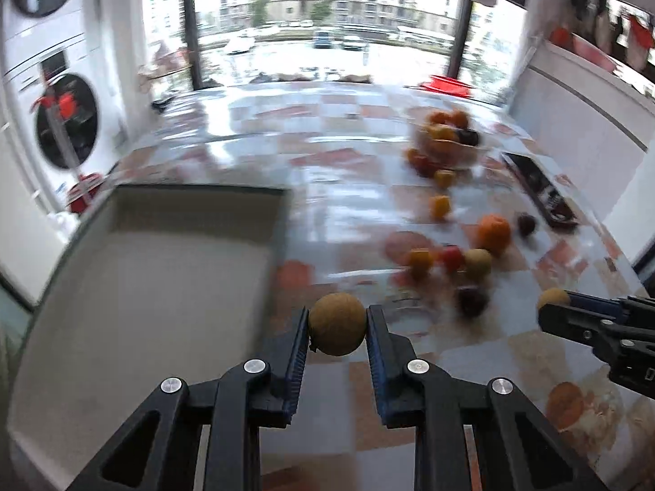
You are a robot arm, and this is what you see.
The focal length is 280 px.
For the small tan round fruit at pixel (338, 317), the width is 2.4 cm.
